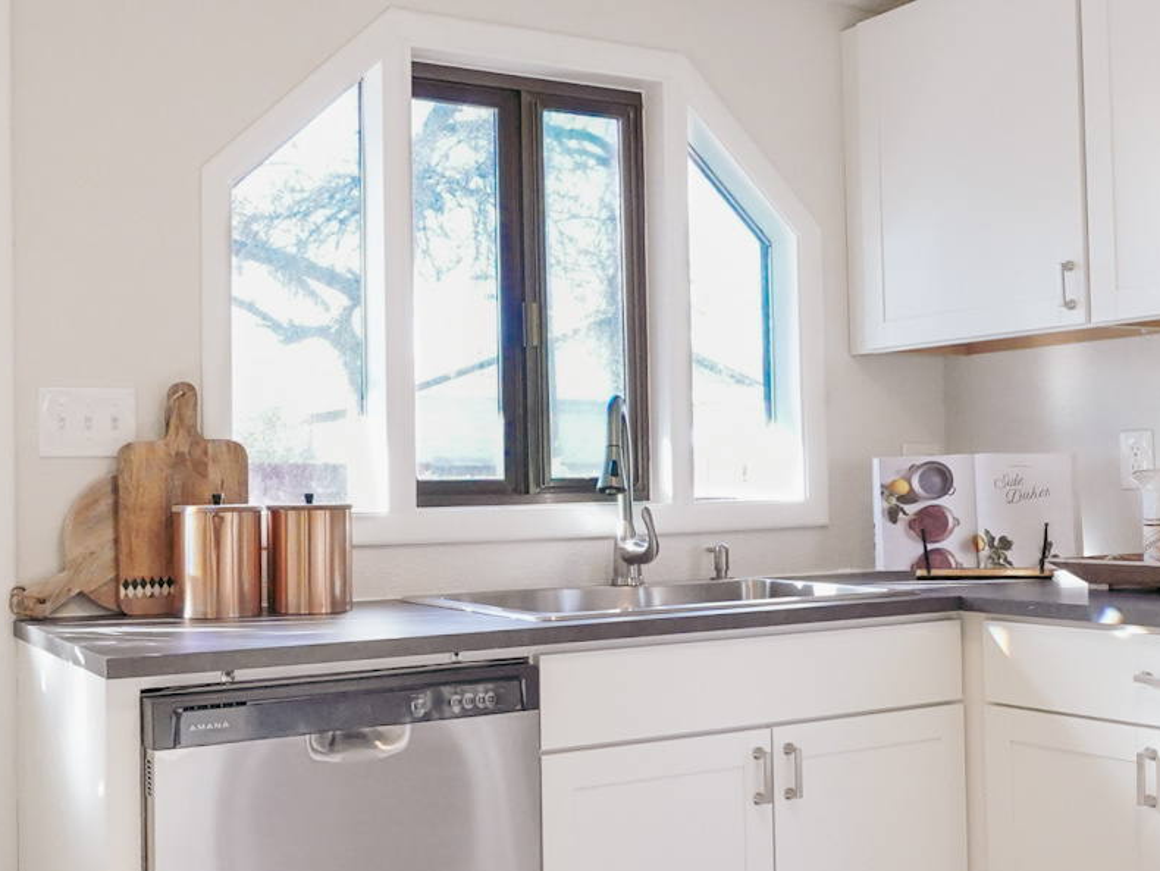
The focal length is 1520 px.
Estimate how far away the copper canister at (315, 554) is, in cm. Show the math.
Opposite edges: (309, 504), (309, 616)
True size: about 19.2 cm
Size in pixels = 616 - 504 = 112 px
Distance = focal length * true size / size in pixels = 1520 * 19.2 / 112 = 260.6 cm
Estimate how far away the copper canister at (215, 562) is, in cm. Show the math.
Opposite edges: (220, 504), (220, 619)
True size: about 19.3 cm
Size in pixels = 619 - 504 = 115 px
Distance = focal length * true size / size in pixels = 1520 * 19.3 / 115 = 255.1 cm
